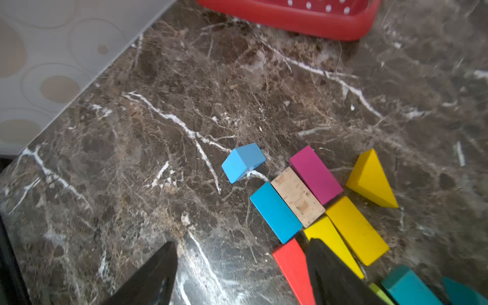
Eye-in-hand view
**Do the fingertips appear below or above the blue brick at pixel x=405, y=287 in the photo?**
In the photo, the fingertips are above the blue brick at pixel x=405, y=287.

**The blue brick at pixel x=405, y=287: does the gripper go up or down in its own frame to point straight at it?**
For pointing at the blue brick at pixel x=405, y=287, the required vertical shift in the gripper's frame is down.

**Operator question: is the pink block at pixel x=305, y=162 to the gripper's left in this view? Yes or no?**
No.

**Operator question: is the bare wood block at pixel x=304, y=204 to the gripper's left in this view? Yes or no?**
No.

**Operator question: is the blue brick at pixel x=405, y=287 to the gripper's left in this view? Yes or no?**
No.

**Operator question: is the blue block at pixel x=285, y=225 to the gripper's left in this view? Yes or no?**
No.

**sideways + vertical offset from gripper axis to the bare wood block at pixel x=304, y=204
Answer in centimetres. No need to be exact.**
Shift 7 cm right and 5 cm down.

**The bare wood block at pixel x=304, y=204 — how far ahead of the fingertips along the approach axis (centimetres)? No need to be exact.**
Estimated 9 cm.

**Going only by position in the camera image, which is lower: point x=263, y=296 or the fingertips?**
Point x=263, y=296 is lower in the camera image.

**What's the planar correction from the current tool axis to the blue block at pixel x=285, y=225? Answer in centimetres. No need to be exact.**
Move the gripper 5 cm right and 7 cm down.

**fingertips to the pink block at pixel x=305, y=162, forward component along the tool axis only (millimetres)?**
115 mm ahead.

